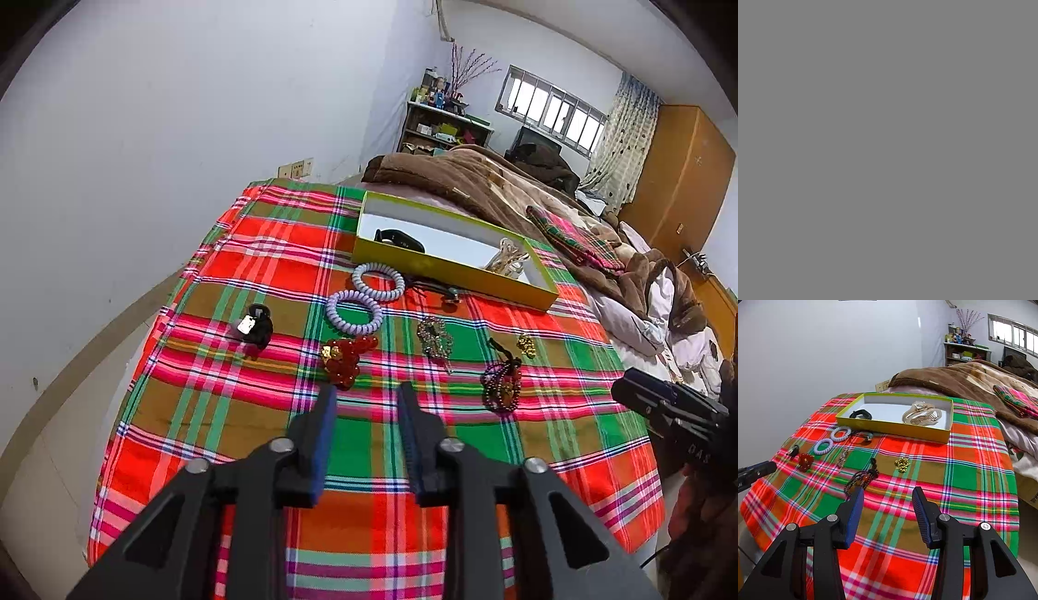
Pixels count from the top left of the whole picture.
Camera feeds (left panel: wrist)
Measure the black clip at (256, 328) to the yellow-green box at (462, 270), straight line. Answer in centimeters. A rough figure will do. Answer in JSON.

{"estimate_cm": 22}

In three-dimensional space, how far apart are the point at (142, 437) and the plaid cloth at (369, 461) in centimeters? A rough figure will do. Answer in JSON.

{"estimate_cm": 16}

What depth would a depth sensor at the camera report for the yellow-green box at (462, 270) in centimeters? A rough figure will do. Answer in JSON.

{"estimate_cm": 30}

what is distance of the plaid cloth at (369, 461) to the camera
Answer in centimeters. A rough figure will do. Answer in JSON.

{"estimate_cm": 17}

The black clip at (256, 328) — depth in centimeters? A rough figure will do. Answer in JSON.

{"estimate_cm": 21}

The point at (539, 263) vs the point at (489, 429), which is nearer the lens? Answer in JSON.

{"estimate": "point at (489, 429)"}

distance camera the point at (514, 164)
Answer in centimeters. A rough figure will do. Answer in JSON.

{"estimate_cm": 184}

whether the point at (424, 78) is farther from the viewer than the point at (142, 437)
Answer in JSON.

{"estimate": true}

